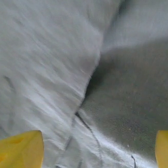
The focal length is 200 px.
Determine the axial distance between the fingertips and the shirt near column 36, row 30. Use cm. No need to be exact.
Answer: approx. 8cm
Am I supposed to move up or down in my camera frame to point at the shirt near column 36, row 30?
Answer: up
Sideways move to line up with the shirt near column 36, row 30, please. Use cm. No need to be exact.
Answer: left: 5cm
